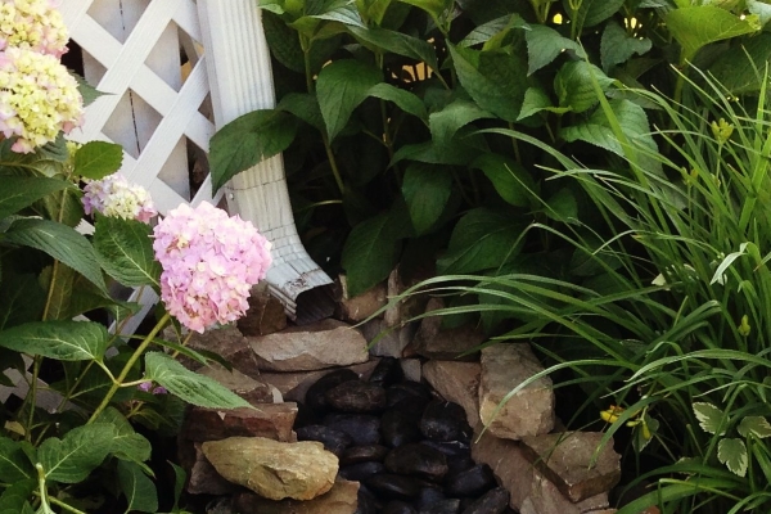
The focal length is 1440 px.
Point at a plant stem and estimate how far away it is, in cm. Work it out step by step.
Location: (129, 366)
Opposite edges: (88, 423), (167, 312)
Size in the image = √((167 - 88)² + (423 - 312)²) = 136 px
True size ≈ 14.7 cm
Distance = focal length × true size / size in the image = 1440 × 14.7 / 136 = 155.6 cm
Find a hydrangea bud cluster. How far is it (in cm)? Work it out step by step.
Location: (208, 265)
Opposite edges: (204, 203), (211, 325)
Size in the image = √((211 - 204)² + (325 - 203)²) = 122 px
True size ≈ 12.7 cm
Distance = focal length × true size / size in the image = 1440 × 12.7 / 122 = 149.9 cm
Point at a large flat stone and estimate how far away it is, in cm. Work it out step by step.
Location: (274, 467)
Opposite edges: (203, 454), (334, 476)
Size in the image = √((334 - 203)² + (476 - 454)²) = 133 px
True size ≈ 15.1 cm
Distance = focal length × true size / size in the image = 1440 × 15.1 / 133 = 163.5 cm
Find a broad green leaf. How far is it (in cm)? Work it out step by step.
Location: (189, 383)
Opposite edges: (145, 363), (249, 406)
Size in the image = √((249 - 145)² + (406 - 363)²) = 113 px
True size ≈ 11.7 cm
Distance = focal length × true size / size in the image = 1440 × 11.7 / 113 = 149.1 cm
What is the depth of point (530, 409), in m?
1.738
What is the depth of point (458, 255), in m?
1.842
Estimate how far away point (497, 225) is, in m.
1.858
